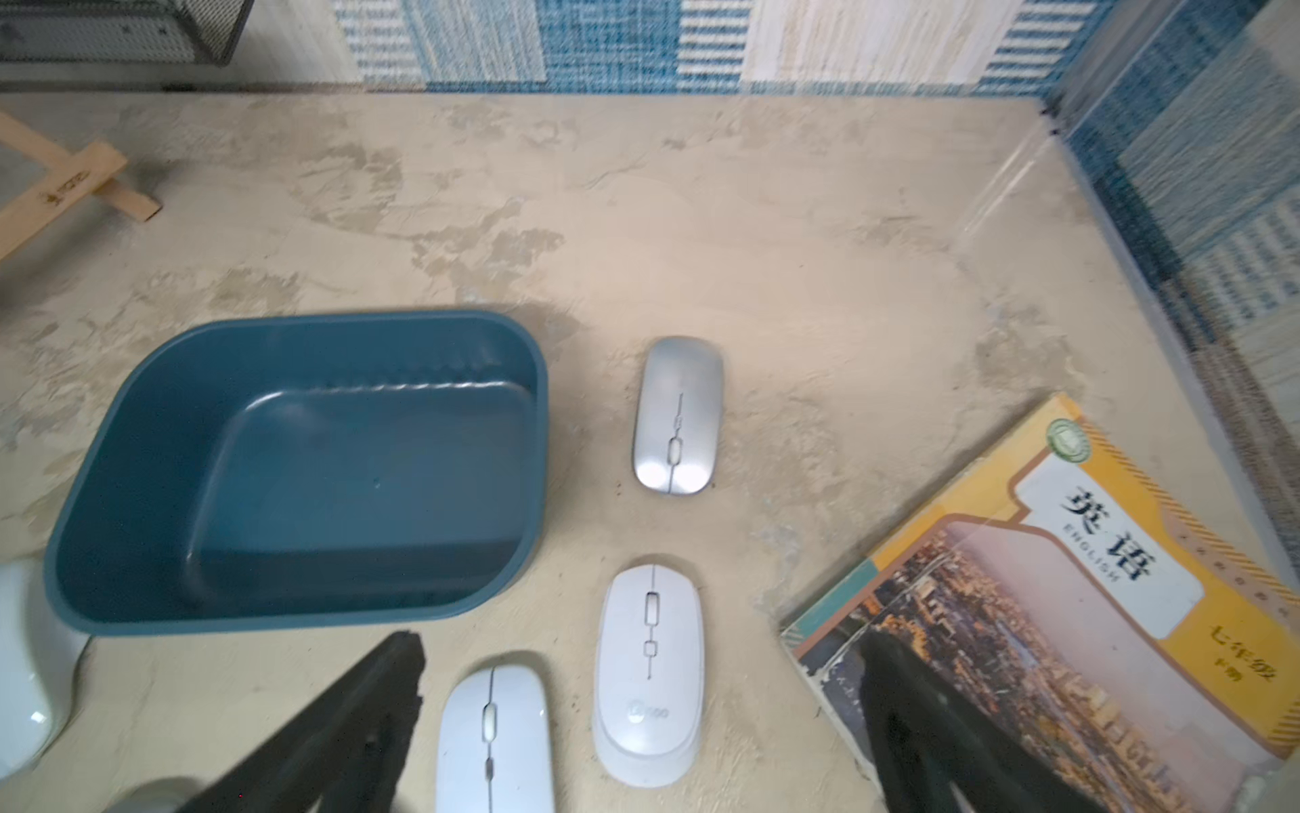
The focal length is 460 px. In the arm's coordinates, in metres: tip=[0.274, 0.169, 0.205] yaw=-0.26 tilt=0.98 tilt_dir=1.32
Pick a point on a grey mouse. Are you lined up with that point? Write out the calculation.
Grey mouse: at (679, 410)
Where the gripper would land if lowered vertically: (645, 673)
Gap right in the picture ≈ 0.021 m
Gap up in the picture ≈ 0.143 m
Picture right, in the arm's axes = (cos(yaw), sin(yaw)) = (cos(-0.26), sin(-0.26)) = (0.966, -0.257)
Picture up, in the arm's axes = (-sin(yaw), cos(yaw)) = (0.257, 0.966)
Move = gap right · picture right + gap up · picture up = 0.021 · (0.966, -0.257) + 0.143 · (0.257, 0.966) = (0.057, 0.133) m
Goal = tip + move = (0.274, 0.169) + (0.057, 0.133) = (0.331, 0.302) m
Distance to move = √(0.057² + 0.133²) = 0.145 m
Lined up (within 0.02 m)? 0.145 ≥ 0.02, so no
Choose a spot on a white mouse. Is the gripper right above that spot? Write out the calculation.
White mouse: at (647, 715)
Where the gripper would land if lowered vertically: (645, 673)
Gap right in the picture ≈ 0.001 m
Gap up in the picture ≈ -0.017 m
Picture right, in the arm's axes = (cos(yaw), sin(yaw)) = (cos(-0.26), sin(-0.26)) = (0.966, -0.257)
Picture up, in the arm's axes = (-sin(yaw), cos(yaw)) = (0.257, 0.966)
Move = gap right · picture right + gap up · picture up = 0.001 · (0.966, -0.257) + (-0.017) · (0.257, 0.966) = (-0.003, -0.017) m
Goal = tip + move = (0.274, 0.169) + (-0.003, -0.017) = (0.271, 0.152) m
Distance to move = √((-0.003)² + (-0.017)²) = 0.017 m
Lined up (within 0.02 m)? 0.017 < 0.02, so yes
